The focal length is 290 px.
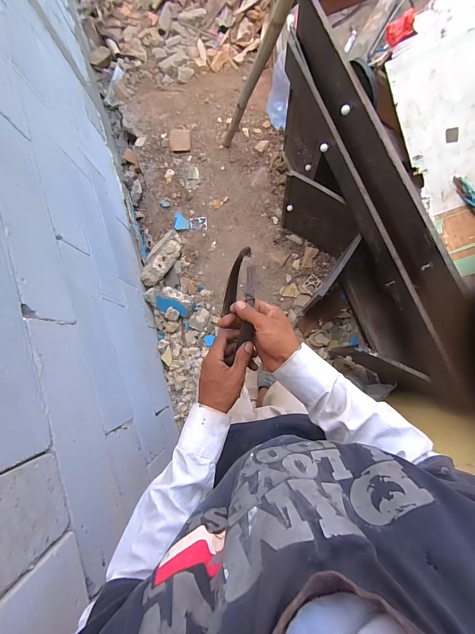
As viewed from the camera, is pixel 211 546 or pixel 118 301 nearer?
pixel 211 546

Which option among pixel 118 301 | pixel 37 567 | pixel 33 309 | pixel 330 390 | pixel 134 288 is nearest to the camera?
pixel 330 390

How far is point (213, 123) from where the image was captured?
1824mm

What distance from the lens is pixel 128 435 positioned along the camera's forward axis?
3.074ft

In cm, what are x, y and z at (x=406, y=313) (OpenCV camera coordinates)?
(55.7, -1.3, 95.7)

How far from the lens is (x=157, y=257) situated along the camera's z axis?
5.358 feet

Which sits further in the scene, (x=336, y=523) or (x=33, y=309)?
(x=33, y=309)

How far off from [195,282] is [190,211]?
0.445 m

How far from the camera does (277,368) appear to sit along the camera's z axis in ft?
1.385

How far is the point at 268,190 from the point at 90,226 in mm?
980

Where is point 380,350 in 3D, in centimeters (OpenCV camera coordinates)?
(72.7, 17.2, 147.4)

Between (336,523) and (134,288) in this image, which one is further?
(134,288)

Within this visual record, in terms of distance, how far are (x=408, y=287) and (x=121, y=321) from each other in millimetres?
1021

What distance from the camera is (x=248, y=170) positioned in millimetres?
1742

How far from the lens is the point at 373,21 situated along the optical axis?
93.1 centimetres

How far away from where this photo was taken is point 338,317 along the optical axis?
5.156ft

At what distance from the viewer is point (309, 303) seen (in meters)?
1.533

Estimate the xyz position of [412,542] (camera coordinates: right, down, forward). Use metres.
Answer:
(0.122, 0.157, 0.203)

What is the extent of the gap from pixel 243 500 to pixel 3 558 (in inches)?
17.39

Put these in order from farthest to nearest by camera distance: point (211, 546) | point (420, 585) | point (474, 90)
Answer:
point (474, 90) → point (211, 546) → point (420, 585)

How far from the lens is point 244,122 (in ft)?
6.043

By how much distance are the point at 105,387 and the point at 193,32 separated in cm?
254.3

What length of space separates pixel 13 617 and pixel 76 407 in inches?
14.84
